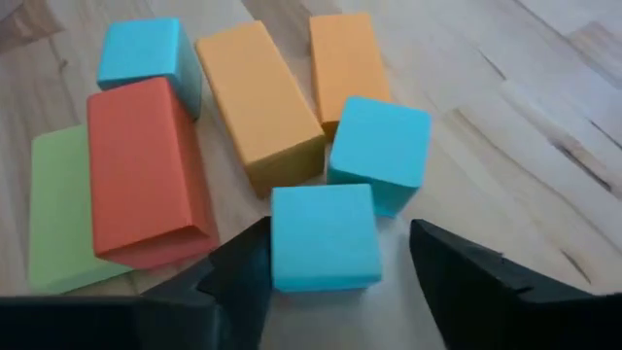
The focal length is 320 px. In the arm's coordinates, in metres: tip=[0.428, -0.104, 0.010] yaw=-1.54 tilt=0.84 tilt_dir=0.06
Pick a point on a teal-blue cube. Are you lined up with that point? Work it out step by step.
Teal-blue cube: at (324, 236)
Spot straight below the gripper: (346, 230)
Error right in the image: about -0.007 m
Error up in the image: about -0.009 m
Image right, in the arm's axes = (cos(yaw), sin(yaw)) = (cos(-1.54), sin(-1.54)) = (0.031, -1.000)
Image up, in the arm's axes = (-sin(yaw), cos(yaw)) = (1.000, 0.031)
Move = error right * image right + error up * image up = -0.007 * (0.031, -1.000) + (-0.009) * (1.000, 0.031) = (-0.009, 0.007) m
New position = tip + move = (0.428, -0.104) + (-0.009, 0.007) = (0.419, -0.097) m
Distance to move = sqrt((-0.009)^2 + 0.007^2) = 0.011 m
Lined up (within 0.02 m)? 0.011 < 0.02, so yes
